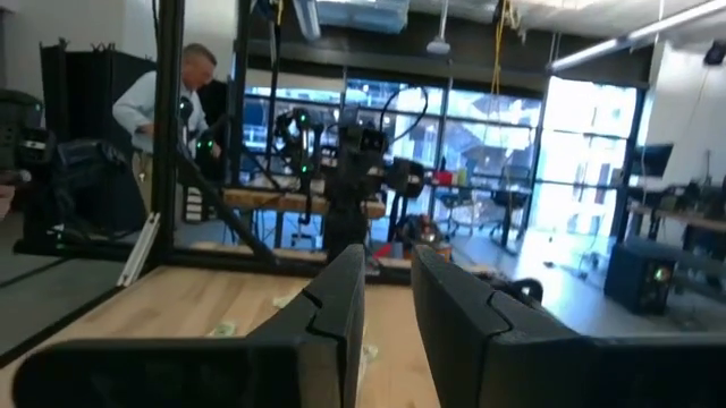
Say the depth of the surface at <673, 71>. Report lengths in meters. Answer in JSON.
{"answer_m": 3.95}
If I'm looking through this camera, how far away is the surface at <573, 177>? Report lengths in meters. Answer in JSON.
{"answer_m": 4.38}
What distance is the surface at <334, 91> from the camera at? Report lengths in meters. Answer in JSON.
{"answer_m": 4.36}
